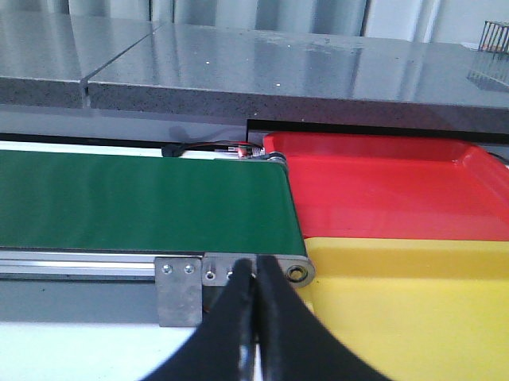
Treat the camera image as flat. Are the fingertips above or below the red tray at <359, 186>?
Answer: below
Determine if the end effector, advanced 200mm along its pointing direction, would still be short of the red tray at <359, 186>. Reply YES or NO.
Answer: YES
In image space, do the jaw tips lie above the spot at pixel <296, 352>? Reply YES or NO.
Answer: YES
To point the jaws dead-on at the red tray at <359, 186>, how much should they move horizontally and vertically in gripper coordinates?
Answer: right 145mm / down 120mm
